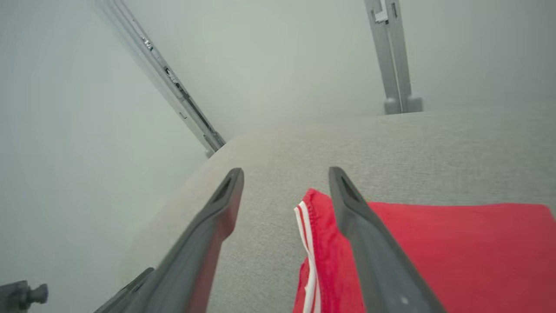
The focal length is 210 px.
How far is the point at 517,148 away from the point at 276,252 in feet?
1.026

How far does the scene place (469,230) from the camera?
18.8cm

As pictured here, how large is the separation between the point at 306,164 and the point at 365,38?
1.535 ft

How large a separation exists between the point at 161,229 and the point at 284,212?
0.979 feet

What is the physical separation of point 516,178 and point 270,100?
0.840 meters

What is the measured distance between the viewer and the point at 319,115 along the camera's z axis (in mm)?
875

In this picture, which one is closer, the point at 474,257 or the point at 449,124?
the point at 474,257

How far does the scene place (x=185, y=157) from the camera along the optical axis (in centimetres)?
103.1

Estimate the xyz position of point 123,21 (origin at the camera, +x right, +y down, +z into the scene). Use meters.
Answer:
(-0.712, -0.624, 0.953)

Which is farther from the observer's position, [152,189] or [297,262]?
[152,189]

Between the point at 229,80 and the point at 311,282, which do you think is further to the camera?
the point at 229,80

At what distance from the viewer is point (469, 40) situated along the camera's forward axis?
49.1 cm

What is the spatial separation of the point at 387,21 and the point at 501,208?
553 millimetres

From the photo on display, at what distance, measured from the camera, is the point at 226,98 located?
1073 millimetres

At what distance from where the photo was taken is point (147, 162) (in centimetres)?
87.7

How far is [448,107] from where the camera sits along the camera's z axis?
60.9cm

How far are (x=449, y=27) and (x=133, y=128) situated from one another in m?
1.063

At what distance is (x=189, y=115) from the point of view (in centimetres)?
116.8

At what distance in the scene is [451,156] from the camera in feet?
0.876

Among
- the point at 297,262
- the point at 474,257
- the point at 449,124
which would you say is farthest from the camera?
the point at 449,124

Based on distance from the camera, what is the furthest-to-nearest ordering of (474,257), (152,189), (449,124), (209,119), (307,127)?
(209,119) → (152,189) → (307,127) → (449,124) → (474,257)

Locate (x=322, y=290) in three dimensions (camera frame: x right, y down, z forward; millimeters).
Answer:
(43, 127, 202)

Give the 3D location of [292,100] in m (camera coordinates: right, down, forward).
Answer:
(0.065, -0.234, 0.890)
